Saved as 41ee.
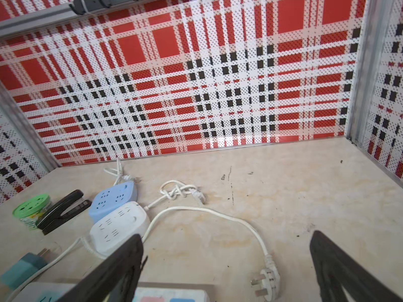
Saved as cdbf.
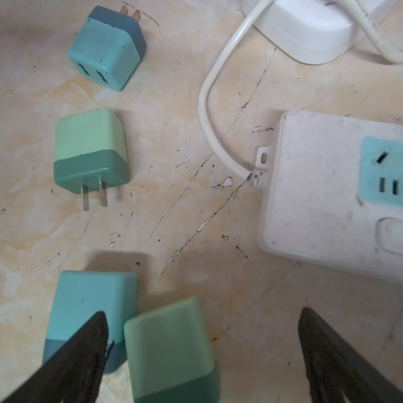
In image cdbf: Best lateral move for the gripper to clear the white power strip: left.
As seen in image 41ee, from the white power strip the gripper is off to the right.
